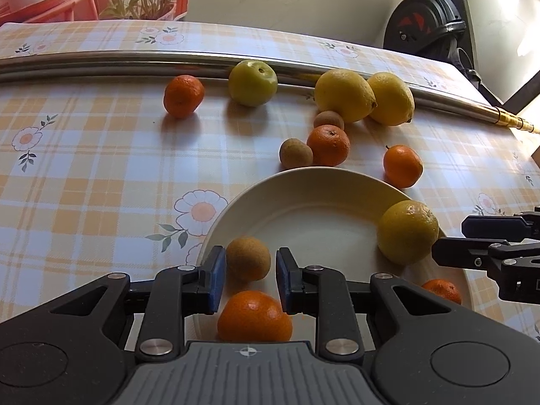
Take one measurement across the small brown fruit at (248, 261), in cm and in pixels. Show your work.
Physical span ≈ 2.8 cm
Edge pixels: (248, 236), (248, 282)
Span in the image = 282 − 236 = 46 px
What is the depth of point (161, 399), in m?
0.04
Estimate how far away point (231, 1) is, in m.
1.25
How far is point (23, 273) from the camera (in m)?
0.16
